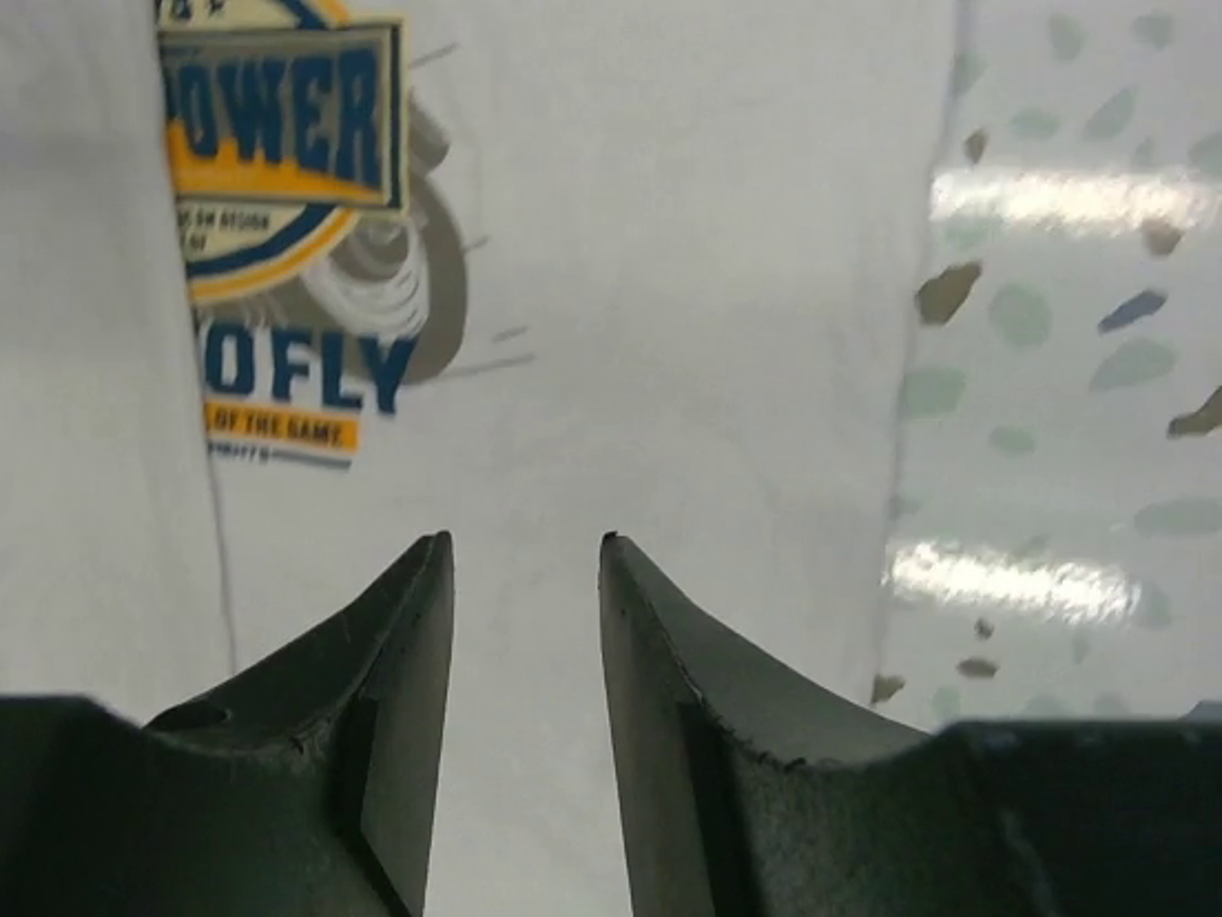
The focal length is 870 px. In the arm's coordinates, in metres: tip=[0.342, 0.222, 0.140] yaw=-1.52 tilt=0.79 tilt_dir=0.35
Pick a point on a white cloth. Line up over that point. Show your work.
White cloth: at (83, 572)
Going straight down, the gripper lands at: (645, 457)
Error right in the picture ≈ -0.221 m
Error up in the picture ≈ -0.055 m
Picture right, in the arm's axes = (cos(yaw), sin(yaw)) = (cos(-1.52), sin(-1.52)) = (0.051, -0.999)
Picture up, in the arm's axes = (-sin(yaw), cos(yaw)) = (0.999, 0.051)
Move = error right · picture right + error up · picture up = -0.221 · (0.051, -0.999) + (-0.055) · (0.999, 0.051) = (-0.066, 0.218) m
New position = tip + move = (0.342, 0.222) + (-0.066, 0.218) = (0.276, 0.440) m
Distance to move = √((-0.066)² + 0.218²) = 0.228 m
Lined up already (within 0.02 m)? 0.228 ≥ 0.02, so no
